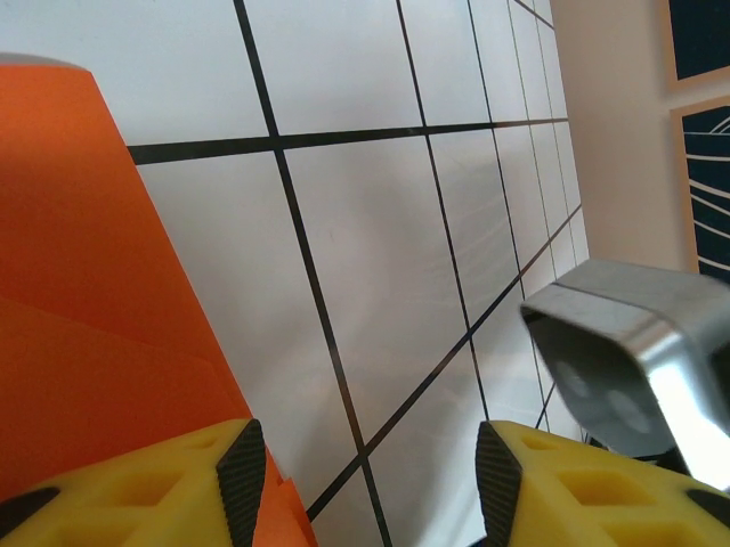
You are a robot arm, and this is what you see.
(1) Depth to the folded orange paper at (104, 320), please.
A: 8 centimeters
B: 5 centimeters
Solution: A
(2) Depth to pixel (173, 335), please.
A: 34 centimeters
B: 18 centimeters
C: 9 centimeters
Solution: C
(3) Depth to pixel (473, 508), please.
A: 34 centimeters
B: 21 centimeters
C: 13 centimeters
Solution: B
